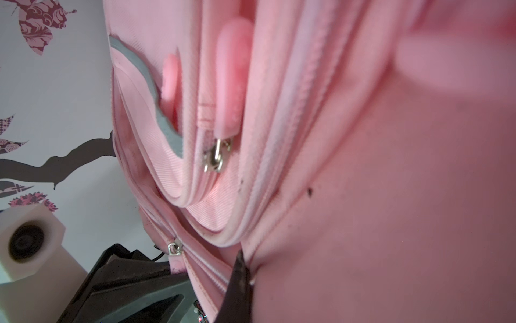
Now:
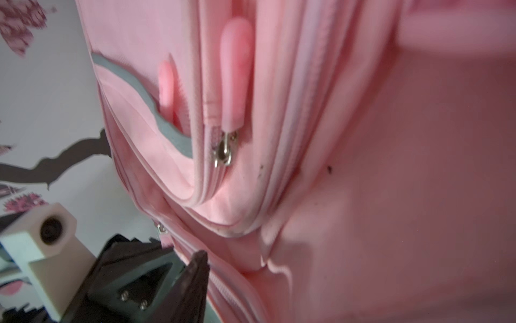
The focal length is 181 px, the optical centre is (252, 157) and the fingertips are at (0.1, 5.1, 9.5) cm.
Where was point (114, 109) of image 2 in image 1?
[124, 93]
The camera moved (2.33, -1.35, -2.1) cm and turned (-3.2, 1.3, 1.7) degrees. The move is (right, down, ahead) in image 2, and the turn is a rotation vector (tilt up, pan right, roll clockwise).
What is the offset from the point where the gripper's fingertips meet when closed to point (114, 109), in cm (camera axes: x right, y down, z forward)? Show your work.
In image 1: (124, 93)
Lens distortion: small
With the camera's turn undone = (124, 93) rotated by (3.2, -1.3, -1.7) degrees = (113, 84)
Shift in y = 84 - 109 = -25 px
Pixels from centre = 84 - 157 = -73 px
Depth = (focal length * move down - pixels from centre * move ahead) / shift = (181 * (-1.35) - (-73) * (-2.1)) / (-25) = (-244.35 - 153.3) / (-25) = -397.65 / (-25) = 15.9 cm
Right of the camera: about -12.2 cm
Down from the camera: about -3.9 cm
Offset = (right, down, depth) - fingertips = (-12.2, -3.9, 15.9) - (0.1, 5.1, 9.5) = (-12.3, -9.0, 6.4) cm
Would closing now pinch that exact spot? no
